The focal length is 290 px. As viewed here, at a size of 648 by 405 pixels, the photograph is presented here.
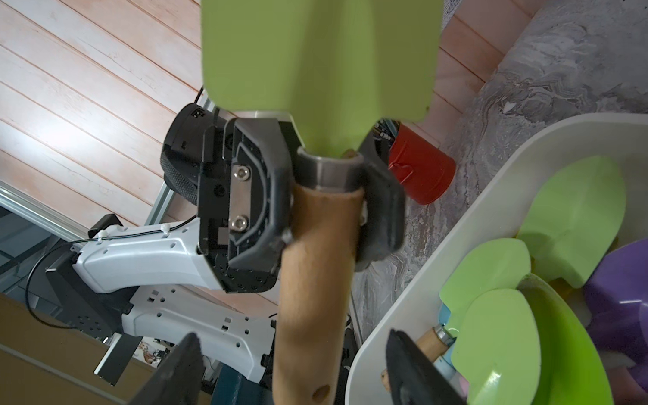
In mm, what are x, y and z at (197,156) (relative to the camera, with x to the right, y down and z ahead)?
(-97, -33, 210)

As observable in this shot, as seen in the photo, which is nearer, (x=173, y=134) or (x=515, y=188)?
(x=173, y=134)

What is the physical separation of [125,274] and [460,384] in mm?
347

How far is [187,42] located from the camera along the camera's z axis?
21.13 inches

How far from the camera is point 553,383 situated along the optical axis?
0.21 meters

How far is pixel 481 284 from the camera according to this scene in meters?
0.28

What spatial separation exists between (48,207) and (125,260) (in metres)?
0.55

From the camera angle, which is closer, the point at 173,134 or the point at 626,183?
the point at 173,134

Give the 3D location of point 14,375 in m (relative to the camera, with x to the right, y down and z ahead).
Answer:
(-1.885, 0.981, 1.641)

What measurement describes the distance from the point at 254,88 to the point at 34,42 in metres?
0.78

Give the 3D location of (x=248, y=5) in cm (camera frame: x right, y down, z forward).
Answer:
(-1.8, -4.3, 6.4)

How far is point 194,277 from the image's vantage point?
0.29 meters

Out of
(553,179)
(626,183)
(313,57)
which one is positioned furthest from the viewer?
(553,179)

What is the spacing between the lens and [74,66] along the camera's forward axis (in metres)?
0.54

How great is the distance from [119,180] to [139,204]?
66 millimetres

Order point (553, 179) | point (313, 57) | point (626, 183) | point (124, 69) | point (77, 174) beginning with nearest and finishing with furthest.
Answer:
1. point (313, 57)
2. point (626, 183)
3. point (553, 179)
4. point (124, 69)
5. point (77, 174)

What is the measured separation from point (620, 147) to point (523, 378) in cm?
17.8

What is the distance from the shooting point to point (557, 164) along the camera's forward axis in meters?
0.28

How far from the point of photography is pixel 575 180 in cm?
25.9

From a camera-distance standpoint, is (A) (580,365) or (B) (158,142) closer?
(A) (580,365)

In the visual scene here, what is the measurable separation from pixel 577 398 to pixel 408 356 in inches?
7.48

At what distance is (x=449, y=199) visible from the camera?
1.505ft

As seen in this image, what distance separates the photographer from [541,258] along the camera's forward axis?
273mm
